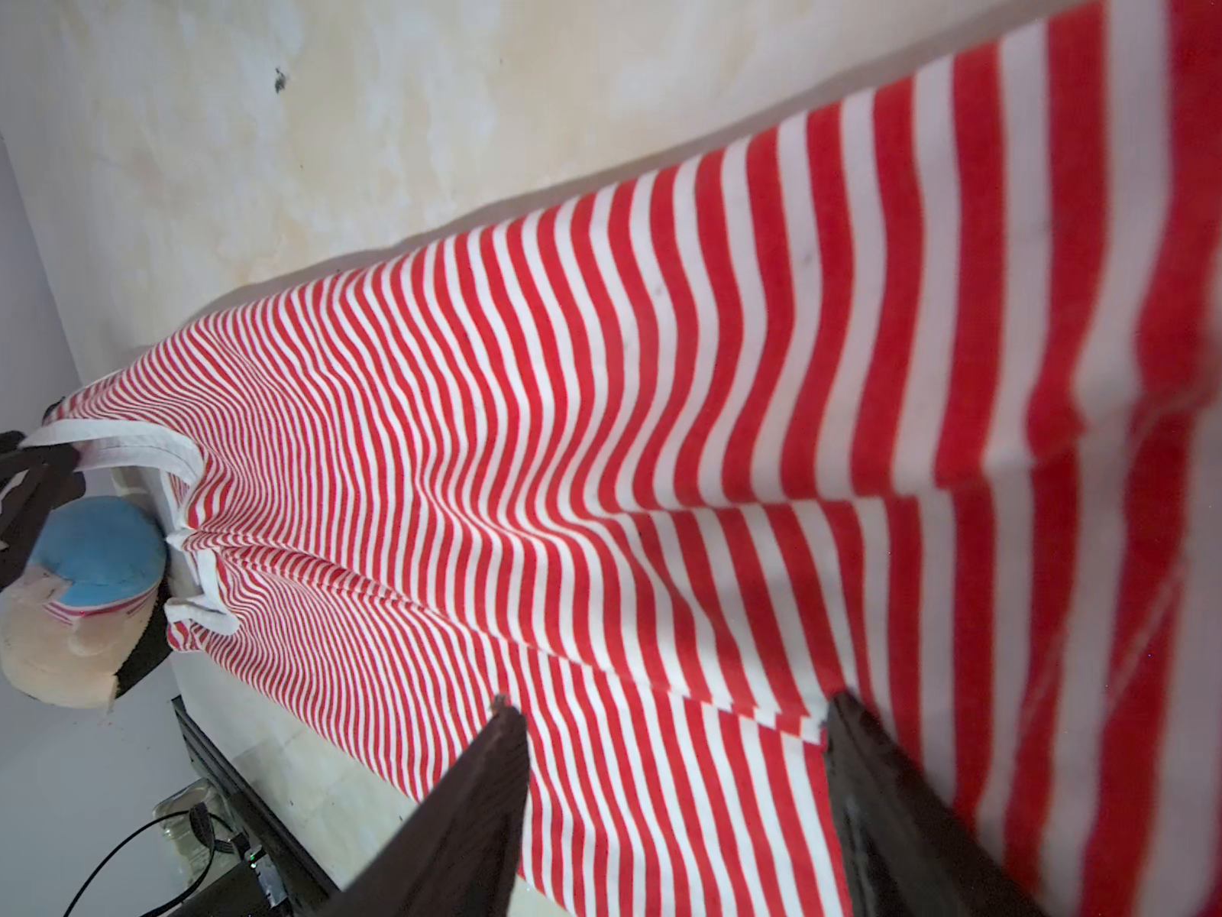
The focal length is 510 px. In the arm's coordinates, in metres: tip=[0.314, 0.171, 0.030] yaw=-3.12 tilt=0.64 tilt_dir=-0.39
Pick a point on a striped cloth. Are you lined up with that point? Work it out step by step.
Striped cloth: pixel (942, 403)
Where the gripper would land if lowered straight down: (723, 691)
Error right in the image ≈ 0.035 m
Error up in the image ≈ 0.060 m
Image right, in the arm's axes = (cos(yaw), sin(yaw)) = (cos(-3.12), sin(-3.12)) = (-1.000, -0.022)
Image up, in the arm's axes = (-sin(yaw), cos(yaw)) = (0.022, -1.000)
Move = error right × image right + error up × image up = 0.035 × (-1.000, -0.022) + 0.060 × (0.022, -1.000) = (-0.034, -0.061) m
Goal = tip + move = (0.314, 0.171) + (-0.034, -0.061) = (0.280, 0.110) m
Distance to move = √((-0.034)² + (-0.061)²) = 0.070 m
Lined up (within 0.02 m)? 0.070 ≥ 0.02, so no
